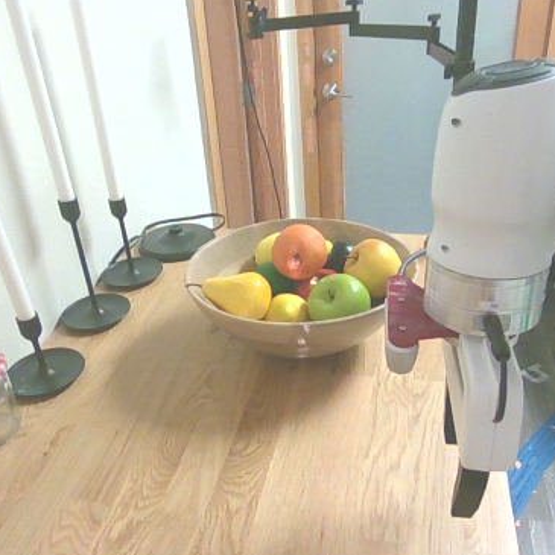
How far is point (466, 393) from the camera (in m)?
0.406
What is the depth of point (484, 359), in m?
0.406
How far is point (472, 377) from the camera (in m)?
0.395
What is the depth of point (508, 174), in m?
0.372
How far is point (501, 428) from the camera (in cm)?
39.4
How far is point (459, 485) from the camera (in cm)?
47.9
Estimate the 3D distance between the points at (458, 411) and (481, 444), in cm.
4.1
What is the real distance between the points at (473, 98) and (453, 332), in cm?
17.2
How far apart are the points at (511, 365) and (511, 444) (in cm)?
5.2
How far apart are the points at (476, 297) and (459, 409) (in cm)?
8.4
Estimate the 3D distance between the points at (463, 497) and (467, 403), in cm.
13.1
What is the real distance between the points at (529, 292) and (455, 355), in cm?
8.5
